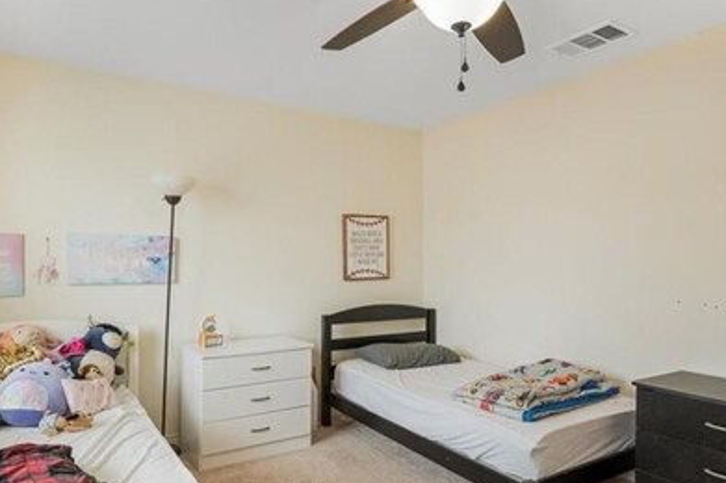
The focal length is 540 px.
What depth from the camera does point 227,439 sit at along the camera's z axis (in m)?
3.29

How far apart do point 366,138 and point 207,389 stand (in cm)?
233

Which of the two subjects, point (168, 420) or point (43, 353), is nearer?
point (43, 353)

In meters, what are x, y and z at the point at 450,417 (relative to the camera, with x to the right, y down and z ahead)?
(0.46, 0.93, 2.77)

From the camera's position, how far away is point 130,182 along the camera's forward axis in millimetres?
3525

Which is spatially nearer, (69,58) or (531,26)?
(531,26)

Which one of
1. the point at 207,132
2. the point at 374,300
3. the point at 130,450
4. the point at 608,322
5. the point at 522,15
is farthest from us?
the point at 374,300

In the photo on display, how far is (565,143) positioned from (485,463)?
6.76 ft

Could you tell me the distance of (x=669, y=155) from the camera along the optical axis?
286 cm

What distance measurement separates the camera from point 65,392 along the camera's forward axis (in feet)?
8.52

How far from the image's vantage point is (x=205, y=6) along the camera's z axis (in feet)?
8.28

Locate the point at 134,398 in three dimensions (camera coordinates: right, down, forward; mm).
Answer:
(-1252, 869, 2974)

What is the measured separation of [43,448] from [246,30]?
205 centimetres

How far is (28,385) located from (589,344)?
3030mm

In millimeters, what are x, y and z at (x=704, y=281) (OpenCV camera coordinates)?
(1751, 207, 2672)

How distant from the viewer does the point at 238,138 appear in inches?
153

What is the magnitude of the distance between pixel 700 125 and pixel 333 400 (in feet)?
9.51

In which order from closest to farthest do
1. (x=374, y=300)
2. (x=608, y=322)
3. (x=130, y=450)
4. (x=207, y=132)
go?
1. (x=130, y=450)
2. (x=608, y=322)
3. (x=207, y=132)
4. (x=374, y=300)

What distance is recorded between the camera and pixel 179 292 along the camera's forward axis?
144 inches

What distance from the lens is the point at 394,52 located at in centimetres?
304

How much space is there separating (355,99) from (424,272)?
5.42ft

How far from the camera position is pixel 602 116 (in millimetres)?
3205

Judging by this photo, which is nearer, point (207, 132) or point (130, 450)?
point (130, 450)
